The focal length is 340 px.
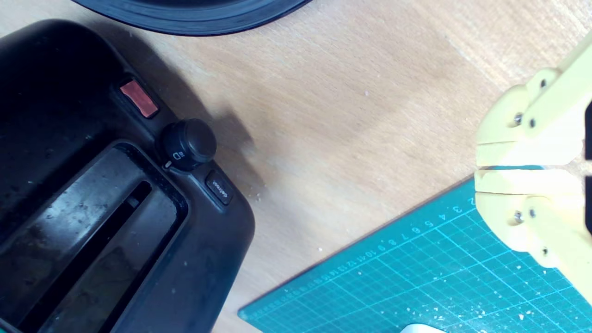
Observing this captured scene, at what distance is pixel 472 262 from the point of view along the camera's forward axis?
0.31 meters

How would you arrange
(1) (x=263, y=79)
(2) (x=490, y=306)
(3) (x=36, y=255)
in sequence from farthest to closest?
(2) (x=490, y=306)
(1) (x=263, y=79)
(3) (x=36, y=255)

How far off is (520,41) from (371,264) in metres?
0.23

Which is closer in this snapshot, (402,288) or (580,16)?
(580,16)

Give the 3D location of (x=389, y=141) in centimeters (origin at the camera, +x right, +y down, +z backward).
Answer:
(7.9, -2.6, -26.3)

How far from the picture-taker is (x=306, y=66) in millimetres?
244

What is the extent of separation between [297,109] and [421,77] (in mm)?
90

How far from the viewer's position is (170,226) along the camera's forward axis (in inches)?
9.05

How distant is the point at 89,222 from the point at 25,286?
4.2 centimetres

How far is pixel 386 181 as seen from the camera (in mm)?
287

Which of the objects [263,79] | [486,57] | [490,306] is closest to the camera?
[486,57]

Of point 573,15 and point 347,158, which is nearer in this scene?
point 573,15

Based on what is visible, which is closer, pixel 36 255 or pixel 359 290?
pixel 36 255

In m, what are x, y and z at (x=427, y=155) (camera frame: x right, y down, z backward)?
(0.107, -0.014, -0.261)

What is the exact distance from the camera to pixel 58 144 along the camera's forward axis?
0.19 metres

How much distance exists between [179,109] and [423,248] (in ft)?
0.83

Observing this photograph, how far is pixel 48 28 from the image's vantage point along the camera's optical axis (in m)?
0.22

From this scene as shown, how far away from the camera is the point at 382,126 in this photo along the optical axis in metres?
0.26

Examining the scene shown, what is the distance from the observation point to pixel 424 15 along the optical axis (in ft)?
0.67

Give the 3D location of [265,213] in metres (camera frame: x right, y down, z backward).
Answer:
(-0.021, 0.040, -0.357)

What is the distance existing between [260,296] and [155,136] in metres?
0.30

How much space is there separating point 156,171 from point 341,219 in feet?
0.58

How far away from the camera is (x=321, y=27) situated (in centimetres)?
22.5
